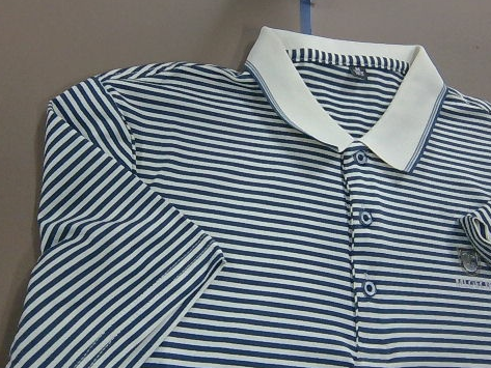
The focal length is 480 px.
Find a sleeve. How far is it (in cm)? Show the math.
Position in the image: (124, 265)
Edges: (41, 238), (220, 268)
Apparent size = √((220 - 41)² + (268 - 238)²) = 181 px
Physical size ≈ 11.3 cm
Depth = focal length · physical size / apparent size = 480 · 11.3 / 181 = 30.0 cm
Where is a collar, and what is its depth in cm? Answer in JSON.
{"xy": [399, 136], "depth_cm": 39.9}
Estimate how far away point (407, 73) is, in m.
0.430
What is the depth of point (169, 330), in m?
0.295
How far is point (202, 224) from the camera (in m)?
0.329
